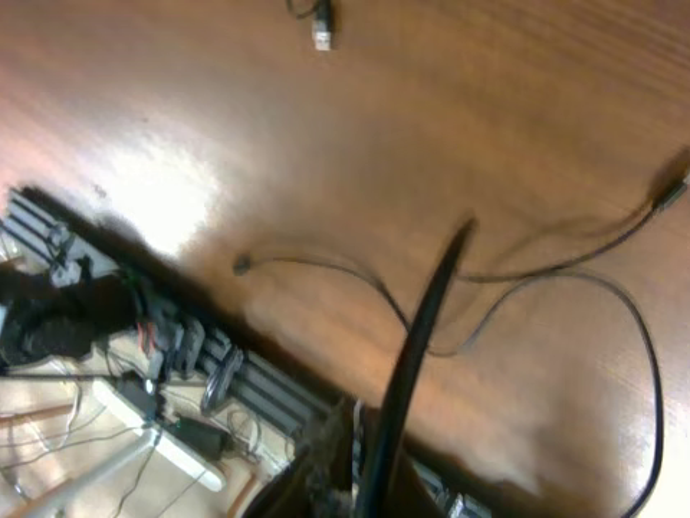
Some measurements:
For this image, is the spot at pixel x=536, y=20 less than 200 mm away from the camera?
No

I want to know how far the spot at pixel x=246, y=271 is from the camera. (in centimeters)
44.4

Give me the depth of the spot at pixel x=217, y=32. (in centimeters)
40.8

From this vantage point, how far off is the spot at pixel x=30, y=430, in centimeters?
213.6

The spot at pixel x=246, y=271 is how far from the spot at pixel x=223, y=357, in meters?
0.085

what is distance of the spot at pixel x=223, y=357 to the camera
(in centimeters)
44.7

